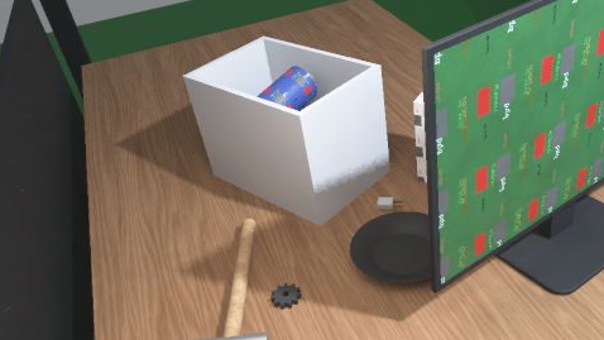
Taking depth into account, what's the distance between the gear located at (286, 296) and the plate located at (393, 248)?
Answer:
about 7.6 in
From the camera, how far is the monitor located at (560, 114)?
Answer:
about 29.2 in
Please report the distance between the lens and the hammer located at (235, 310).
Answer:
about 33.9 in
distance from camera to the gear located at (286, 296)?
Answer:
about 34.9 in
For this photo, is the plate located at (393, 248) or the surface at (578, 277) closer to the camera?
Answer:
the surface at (578, 277)
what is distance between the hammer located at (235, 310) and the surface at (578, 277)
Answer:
about 19.8 in
